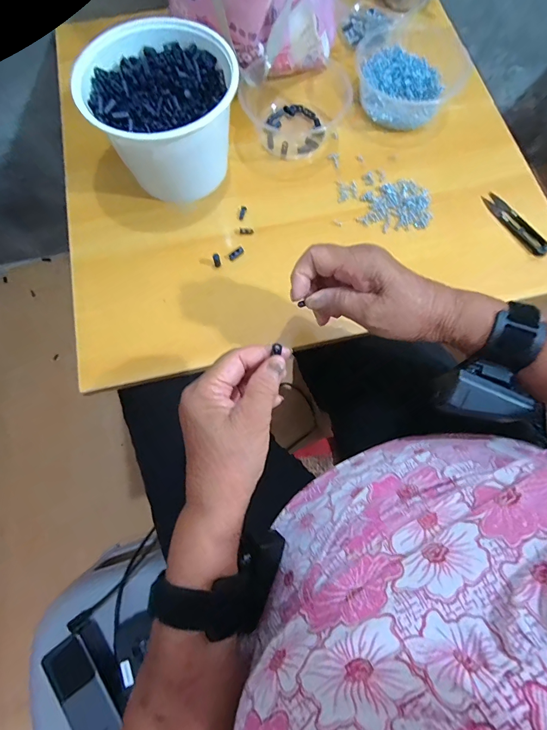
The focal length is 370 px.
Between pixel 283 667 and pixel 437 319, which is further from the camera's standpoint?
pixel 437 319

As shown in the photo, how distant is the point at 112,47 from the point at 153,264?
0.23 meters

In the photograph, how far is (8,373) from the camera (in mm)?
977

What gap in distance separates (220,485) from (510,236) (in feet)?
1.50

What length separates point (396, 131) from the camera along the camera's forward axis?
1.629 feet

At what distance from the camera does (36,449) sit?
93.2cm

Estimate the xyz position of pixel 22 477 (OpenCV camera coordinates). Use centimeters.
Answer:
(-62.4, 28.0, 90.7)

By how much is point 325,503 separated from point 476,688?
0.16m

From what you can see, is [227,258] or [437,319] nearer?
[437,319]

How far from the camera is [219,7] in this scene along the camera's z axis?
0.41 meters

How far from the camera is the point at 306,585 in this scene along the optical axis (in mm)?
256

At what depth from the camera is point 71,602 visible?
0.50 metres

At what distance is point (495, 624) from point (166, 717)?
0.18 meters

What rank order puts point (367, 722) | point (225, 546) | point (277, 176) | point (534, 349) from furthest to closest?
point (277, 176)
point (534, 349)
point (225, 546)
point (367, 722)

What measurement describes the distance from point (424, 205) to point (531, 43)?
0.70 m

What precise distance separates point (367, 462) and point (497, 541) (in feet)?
0.50

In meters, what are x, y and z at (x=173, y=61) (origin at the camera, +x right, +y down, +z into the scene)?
(-0.111, -0.338, 0.408)

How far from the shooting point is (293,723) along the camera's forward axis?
0.16 m

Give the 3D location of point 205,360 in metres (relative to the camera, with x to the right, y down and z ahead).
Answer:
(-0.077, -0.005, 0.410)

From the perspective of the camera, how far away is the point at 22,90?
2.234 ft

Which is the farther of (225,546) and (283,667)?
(225,546)

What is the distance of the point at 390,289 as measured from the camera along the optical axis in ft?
0.91

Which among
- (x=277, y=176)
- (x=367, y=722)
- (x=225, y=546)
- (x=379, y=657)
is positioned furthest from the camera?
(x=277, y=176)
